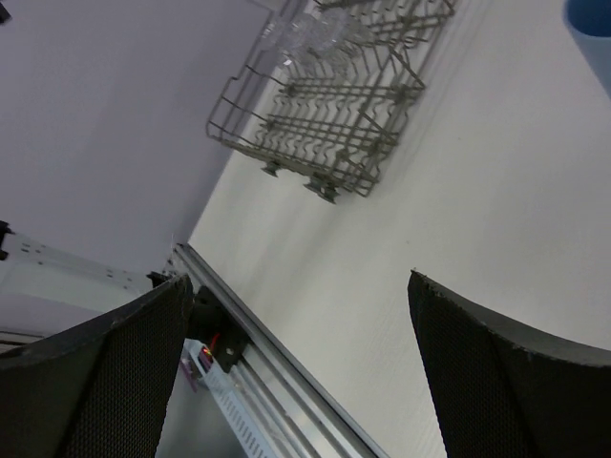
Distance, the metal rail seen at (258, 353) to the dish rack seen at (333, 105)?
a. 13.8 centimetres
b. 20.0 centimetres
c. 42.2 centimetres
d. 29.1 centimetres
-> c
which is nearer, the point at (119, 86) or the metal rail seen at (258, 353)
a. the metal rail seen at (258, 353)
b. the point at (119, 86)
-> a
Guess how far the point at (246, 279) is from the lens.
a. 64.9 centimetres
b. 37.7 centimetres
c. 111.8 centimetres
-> a
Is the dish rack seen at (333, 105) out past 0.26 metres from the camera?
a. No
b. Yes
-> b
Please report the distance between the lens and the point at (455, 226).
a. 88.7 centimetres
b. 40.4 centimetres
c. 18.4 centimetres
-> b
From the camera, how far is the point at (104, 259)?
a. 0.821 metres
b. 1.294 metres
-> a
